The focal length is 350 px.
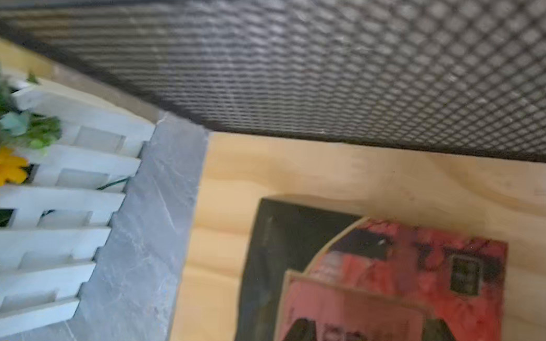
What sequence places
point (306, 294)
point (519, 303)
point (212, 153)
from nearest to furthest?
point (519, 303) < point (306, 294) < point (212, 153)

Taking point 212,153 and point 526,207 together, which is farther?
point 212,153

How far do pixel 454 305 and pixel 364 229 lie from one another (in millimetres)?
35

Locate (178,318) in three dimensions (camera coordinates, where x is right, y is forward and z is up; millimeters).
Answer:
(-35, 163, -56)

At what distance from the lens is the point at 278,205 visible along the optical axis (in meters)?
0.142

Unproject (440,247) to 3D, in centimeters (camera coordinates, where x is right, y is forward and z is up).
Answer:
(5.3, 10.4, -2.3)

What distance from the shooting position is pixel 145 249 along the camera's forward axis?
1.326ft

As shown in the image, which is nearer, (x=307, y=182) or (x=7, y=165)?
(x=307, y=182)

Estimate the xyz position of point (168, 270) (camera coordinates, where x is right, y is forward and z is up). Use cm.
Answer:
(-9.4, 38.6, -8.9)

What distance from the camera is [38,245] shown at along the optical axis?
0.376m

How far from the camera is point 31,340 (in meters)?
0.457

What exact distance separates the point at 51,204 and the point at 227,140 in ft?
0.890

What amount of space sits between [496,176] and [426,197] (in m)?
0.024

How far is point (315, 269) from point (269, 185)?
0.125 ft

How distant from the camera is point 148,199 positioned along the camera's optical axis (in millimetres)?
411

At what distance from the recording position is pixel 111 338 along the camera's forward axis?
408 mm

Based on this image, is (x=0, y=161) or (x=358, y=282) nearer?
(x=358, y=282)

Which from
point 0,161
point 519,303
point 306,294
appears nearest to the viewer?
point 519,303

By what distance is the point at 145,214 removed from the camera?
0.410 metres

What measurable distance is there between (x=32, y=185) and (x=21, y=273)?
7.6 centimetres

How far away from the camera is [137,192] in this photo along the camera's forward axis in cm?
41.9

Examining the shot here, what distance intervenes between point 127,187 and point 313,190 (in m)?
0.334

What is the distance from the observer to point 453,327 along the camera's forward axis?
0.099 meters
